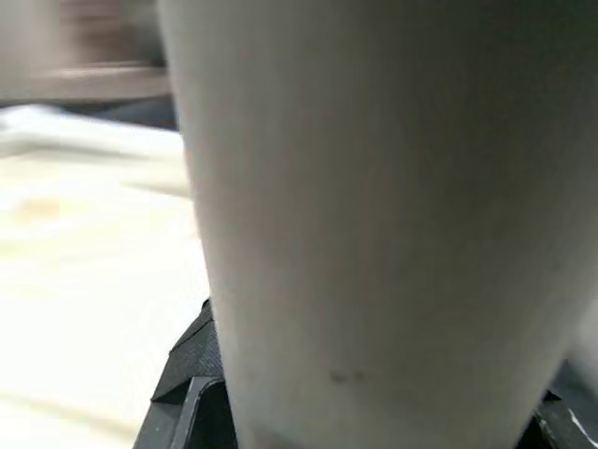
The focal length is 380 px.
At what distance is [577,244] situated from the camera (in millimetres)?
44

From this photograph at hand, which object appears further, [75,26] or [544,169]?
[75,26]

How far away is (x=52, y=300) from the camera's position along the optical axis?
19.7cm

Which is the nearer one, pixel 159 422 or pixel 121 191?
pixel 159 422

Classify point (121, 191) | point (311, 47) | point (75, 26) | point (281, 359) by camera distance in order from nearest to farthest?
point (311, 47), point (281, 359), point (121, 191), point (75, 26)

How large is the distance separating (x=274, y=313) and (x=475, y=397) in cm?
3.2

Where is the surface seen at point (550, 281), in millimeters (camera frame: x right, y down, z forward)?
(31, 7, 46)

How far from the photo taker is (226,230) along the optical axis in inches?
1.94

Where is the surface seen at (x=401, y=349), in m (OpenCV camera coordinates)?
(0.013, 0.017, 0.049)

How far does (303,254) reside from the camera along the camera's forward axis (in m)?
0.045

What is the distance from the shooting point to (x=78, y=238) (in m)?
0.247

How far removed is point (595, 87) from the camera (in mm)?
37

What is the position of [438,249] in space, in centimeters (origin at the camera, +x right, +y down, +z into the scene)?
(1.5, 0.3, 4.1)

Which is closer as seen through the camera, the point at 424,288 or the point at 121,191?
the point at 424,288

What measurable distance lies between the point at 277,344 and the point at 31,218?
0.927ft

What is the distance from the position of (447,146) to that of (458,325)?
0.023m

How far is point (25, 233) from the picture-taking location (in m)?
0.252

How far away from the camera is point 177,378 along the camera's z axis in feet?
0.204

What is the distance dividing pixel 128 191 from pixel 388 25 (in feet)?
0.974

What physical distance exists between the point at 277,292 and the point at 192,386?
25 mm

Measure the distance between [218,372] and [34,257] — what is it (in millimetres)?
225

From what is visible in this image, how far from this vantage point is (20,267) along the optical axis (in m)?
0.223

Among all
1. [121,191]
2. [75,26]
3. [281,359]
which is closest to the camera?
[281,359]
